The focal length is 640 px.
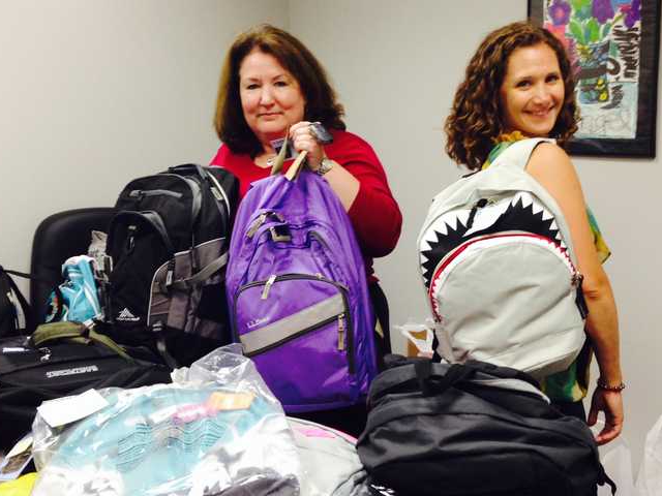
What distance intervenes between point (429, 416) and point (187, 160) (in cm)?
185

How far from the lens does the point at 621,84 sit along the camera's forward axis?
1.93m

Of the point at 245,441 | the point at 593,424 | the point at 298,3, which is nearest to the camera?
the point at 245,441

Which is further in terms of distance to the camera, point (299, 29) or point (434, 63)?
point (299, 29)

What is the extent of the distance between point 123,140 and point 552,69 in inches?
60.8

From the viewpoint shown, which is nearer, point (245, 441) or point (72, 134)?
point (245, 441)

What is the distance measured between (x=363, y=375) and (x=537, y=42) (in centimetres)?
73

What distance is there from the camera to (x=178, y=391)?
3.52 ft

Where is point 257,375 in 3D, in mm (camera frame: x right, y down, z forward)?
(-130, 225, 1120)

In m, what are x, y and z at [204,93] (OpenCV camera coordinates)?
(-0.50, -0.61, 2.51)

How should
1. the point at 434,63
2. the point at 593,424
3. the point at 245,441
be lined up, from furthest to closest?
the point at 434,63 > the point at 593,424 > the point at 245,441

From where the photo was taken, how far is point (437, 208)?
3.70 feet

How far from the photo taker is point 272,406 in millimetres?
1017

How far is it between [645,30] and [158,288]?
5.09 feet

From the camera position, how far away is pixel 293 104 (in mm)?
1568

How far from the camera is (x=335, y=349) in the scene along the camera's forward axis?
1.25m

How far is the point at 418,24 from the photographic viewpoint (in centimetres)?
243

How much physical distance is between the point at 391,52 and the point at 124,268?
59.4 inches

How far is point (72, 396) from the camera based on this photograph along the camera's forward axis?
3.59 feet

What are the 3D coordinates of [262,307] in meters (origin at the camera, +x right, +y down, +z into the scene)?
(-0.14, 0.12, 1.29)

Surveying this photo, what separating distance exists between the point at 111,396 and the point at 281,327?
35cm

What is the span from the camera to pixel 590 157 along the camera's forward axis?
81.1 inches

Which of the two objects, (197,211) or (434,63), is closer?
(197,211)
